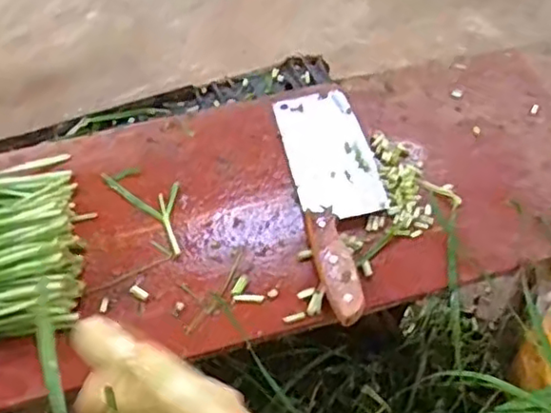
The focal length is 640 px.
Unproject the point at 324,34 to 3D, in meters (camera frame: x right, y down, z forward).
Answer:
(0.107, -0.373, 1.393)

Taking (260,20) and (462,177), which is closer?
(462,177)

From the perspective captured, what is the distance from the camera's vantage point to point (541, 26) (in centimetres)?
141.8

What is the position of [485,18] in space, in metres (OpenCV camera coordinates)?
(0.465, -0.416, 1.424)

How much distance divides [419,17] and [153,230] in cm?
104.5

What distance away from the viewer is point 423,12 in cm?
146.0

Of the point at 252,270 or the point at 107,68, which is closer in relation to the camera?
the point at 252,270

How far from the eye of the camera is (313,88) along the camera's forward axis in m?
0.721

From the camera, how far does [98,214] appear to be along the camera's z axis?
621mm

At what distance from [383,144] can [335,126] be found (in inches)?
2.10

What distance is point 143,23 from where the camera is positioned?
1368 millimetres

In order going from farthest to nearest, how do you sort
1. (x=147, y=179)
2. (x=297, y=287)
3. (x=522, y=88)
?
(x=522, y=88), (x=147, y=179), (x=297, y=287)

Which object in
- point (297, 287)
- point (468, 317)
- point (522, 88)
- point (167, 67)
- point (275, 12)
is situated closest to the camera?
point (297, 287)

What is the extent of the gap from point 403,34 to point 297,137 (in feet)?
2.701

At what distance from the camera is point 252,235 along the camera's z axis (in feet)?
1.975

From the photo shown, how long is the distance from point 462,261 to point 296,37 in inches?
34.98

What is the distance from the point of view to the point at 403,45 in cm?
137.5

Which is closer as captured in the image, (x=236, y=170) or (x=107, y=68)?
(x=236, y=170)

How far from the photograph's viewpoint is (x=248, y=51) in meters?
1.321

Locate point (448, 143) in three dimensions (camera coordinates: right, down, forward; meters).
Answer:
(0.184, -0.067, 0.685)

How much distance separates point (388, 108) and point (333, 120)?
71mm

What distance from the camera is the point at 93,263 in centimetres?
58.6

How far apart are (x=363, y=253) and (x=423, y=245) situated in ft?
0.191
